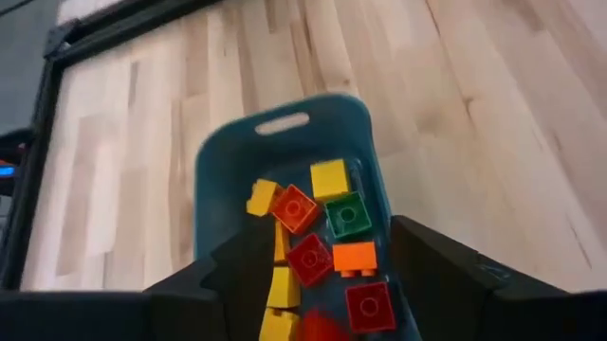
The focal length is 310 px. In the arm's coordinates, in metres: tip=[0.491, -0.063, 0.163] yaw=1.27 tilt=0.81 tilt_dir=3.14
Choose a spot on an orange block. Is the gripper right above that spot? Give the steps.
Orange block: at (355, 259)
Where the gripper would land: (376, 270)
Offset right in the image ≈ -0.015 m
Offset up in the image ≈ 0.008 m
Image right, in the arm's axes = (cos(yaw), sin(yaw)) = (cos(1.27), sin(1.27)) = (0.296, 0.955)
Image up, in the arm's axes = (-sin(yaw), cos(yaw)) = (-0.955, 0.296)
Move = offset right * image right + offset up * image up = -0.015 * (0.296, 0.955) + 0.008 * (-0.955, 0.296) = (-0.012, -0.012) m
Target = tip + move = (0.491, -0.063) + (-0.012, -0.012) = (0.479, -0.075) m
Distance to move = sqrt((-0.012)^2 + (-0.012)^2) = 0.017 m
Lined up (within 0.02 m)? 0.017 < 0.02, so yes
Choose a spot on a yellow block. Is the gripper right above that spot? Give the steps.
Yellow block: at (329, 171)
Where the gripper would land: (376, 270)
Offset right in the image ≈ -0.032 m
Offset up in the image ≈ 0.081 m
Image right, in the arm's axes = (cos(yaw), sin(yaw)) = (cos(1.27), sin(1.27)) = (0.296, 0.955)
Image up, in the arm's axes = (-sin(yaw), cos(yaw)) = (-0.955, 0.296)
Move = offset right * image right + offset up * image up = -0.032 * (0.296, 0.955) + 0.081 * (-0.955, 0.296) = (-0.087, -0.007) m
Target = tip + move = (0.491, -0.063) + (-0.087, -0.007) = (0.404, -0.070) m
Distance to move = sqrt((-0.087)^2 + (-0.007)^2) = 0.087 m
Lined up (within 0.02 m)? 0.087 >= 0.02, so no
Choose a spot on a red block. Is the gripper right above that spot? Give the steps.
Red block: at (367, 297)
Where the gripper would land: (376, 270)
Offset right in the image ≈ -0.009 m
Offset up in the image ≈ -0.019 m
Image right, in the arm's axes = (cos(yaw), sin(yaw)) = (cos(1.27), sin(1.27)) = (0.296, 0.955)
Image up, in the arm's axes = (-sin(yaw), cos(yaw)) = (-0.955, 0.296)
Move = offset right * image right + offset up * image up = -0.009 * (0.296, 0.955) + (-0.019) * (-0.955, 0.296) = (0.015, -0.014) m
Target = tip + move = (0.491, -0.063) + (0.015, -0.014) = (0.506, -0.077) m
Distance to move = sqrt(0.015^2 + (-0.014)^2) = 0.021 m
Lined up (within 0.02 m)? 0.021 >= 0.02, so no
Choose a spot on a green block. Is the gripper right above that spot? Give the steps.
Green block: at (346, 211)
Where the gripper would land: (376, 270)
Offset right in the image ≈ -0.020 m
Offset up in the image ≈ 0.048 m
Image right, in the arm's axes = (cos(yaw), sin(yaw)) = (cos(1.27), sin(1.27)) = (0.296, 0.955)
Image up, in the arm's axes = (-sin(yaw), cos(yaw)) = (-0.955, 0.296)
Move = offset right * image right + offset up * image up = -0.020 * (0.296, 0.955) + 0.048 * (-0.955, 0.296) = (-0.052, -0.005) m
Target = tip + move = (0.491, -0.063) + (-0.052, -0.005) = (0.439, -0.068) m
Distance to move = sqrt((-0.052)^2 + (-0.005)^2) = 0.052 m
Lined up (within 0.02 m)? 0.052 >= 0.02, so no
